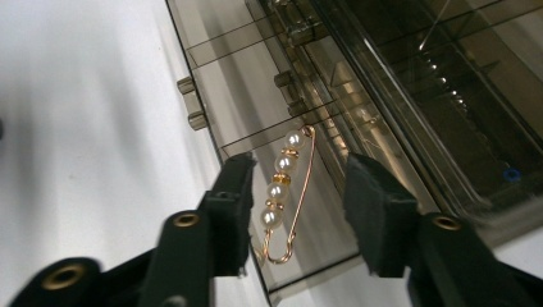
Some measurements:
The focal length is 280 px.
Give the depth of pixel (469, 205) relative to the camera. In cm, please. Pixel (469, 205) sits about 7.1 cm away.
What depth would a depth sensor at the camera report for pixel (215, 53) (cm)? Close to 24.0 cm.
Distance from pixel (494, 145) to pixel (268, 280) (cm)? Around 17.5 cm.
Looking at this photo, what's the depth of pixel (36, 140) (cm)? About 22.3 cm.
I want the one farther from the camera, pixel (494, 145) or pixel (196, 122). Farther: pixel (494, 145)
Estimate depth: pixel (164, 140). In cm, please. 21.4 cm or so.
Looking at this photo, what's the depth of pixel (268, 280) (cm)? Estimated at 17.2 cm.
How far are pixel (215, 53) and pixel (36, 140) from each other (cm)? About 16.2 cm.
